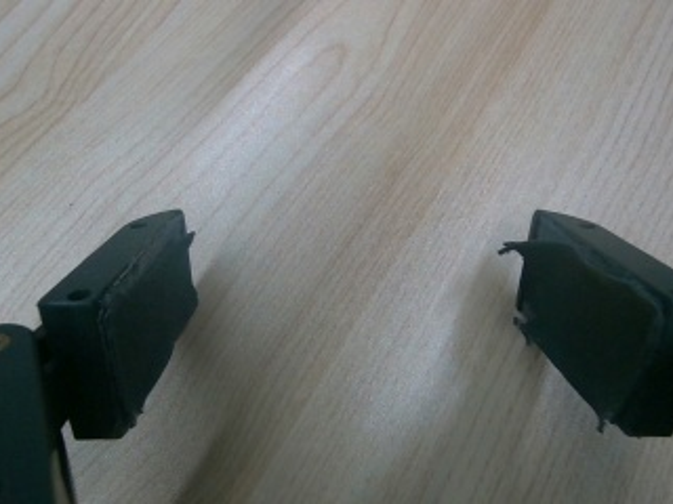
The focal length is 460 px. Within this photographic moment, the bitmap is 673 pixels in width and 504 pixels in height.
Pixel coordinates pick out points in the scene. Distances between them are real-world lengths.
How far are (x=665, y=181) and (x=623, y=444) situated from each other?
2.57 inches

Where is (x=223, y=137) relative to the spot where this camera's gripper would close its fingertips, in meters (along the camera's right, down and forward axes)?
(-0.036, -0.031, 0.004)

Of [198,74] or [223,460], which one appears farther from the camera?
[198,74]

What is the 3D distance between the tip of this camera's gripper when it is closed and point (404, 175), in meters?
0.023

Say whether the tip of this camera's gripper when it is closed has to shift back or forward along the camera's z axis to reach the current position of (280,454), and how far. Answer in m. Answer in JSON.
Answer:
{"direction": "back", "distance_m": 0.020}

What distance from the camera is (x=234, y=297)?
4.02 inches

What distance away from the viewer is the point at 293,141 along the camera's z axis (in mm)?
116

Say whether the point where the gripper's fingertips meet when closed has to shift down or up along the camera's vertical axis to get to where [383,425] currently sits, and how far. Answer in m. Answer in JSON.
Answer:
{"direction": "down", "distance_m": 0.034}

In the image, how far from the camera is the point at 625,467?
0.305 feet

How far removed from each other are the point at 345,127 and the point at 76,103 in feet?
0.233

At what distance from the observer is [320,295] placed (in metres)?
0.103

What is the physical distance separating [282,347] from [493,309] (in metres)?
0.047

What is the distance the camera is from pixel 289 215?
0.357 ft

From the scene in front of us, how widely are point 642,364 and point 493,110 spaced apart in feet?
0.254

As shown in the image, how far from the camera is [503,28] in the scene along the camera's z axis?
130mm

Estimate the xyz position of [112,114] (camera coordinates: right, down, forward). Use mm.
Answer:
(-58, -36, 117)

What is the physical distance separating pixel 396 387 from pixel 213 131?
77 mm

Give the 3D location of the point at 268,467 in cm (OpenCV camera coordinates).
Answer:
(-1.4, 4.3, 9.1)

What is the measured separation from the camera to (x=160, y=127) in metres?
0.116

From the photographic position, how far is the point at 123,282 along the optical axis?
6.6 centimetres

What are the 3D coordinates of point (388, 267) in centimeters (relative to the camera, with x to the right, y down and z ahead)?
(1.2, 0.4, 10.5)

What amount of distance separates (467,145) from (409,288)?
0.136 feet

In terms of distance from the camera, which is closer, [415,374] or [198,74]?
[415,374]

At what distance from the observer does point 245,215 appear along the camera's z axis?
4.28 inches

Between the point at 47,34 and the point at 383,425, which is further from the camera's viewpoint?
the point at 47,34
